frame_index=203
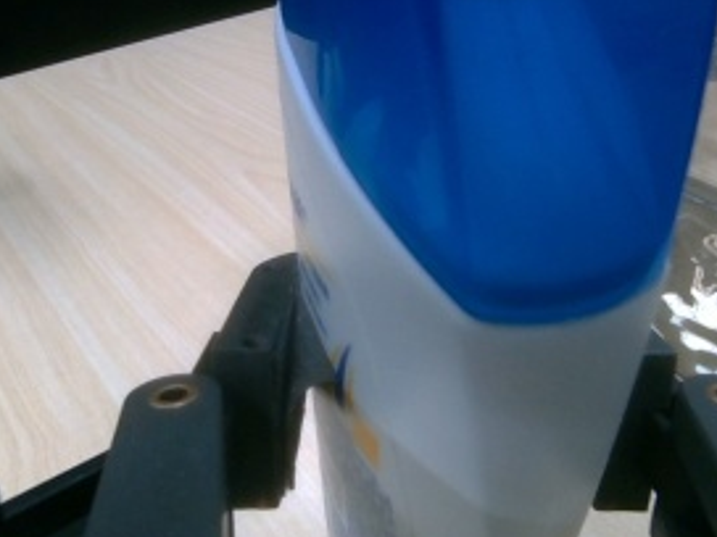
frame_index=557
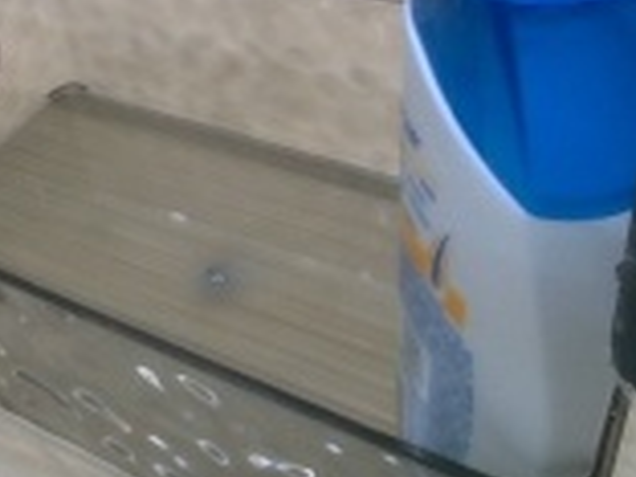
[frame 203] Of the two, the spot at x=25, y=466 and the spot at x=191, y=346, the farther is the spot at x=191, y=346.
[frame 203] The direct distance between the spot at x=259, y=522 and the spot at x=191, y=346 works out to 8.7 cm.
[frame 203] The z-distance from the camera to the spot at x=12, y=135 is 40.5 cm.
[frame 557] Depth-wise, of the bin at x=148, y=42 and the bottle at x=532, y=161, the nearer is the bottle.
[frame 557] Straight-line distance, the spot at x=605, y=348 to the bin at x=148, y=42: 25.9 cm.
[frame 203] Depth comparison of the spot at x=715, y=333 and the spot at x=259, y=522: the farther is the spot at x=715, y=333.
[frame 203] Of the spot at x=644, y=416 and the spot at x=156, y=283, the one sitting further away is the spot at x=156, y=283.
